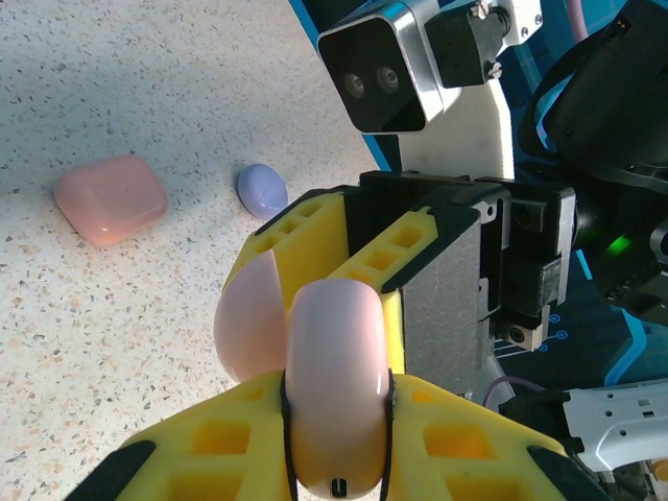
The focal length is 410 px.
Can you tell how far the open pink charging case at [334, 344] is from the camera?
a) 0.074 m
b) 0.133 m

a

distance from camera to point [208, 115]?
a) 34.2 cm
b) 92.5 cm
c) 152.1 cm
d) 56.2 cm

a

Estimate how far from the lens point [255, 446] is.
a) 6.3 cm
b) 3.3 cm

a

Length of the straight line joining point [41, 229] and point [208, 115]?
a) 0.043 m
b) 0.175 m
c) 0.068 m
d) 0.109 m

b

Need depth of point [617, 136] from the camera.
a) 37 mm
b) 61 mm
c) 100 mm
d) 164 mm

d

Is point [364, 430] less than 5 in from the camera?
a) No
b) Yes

b

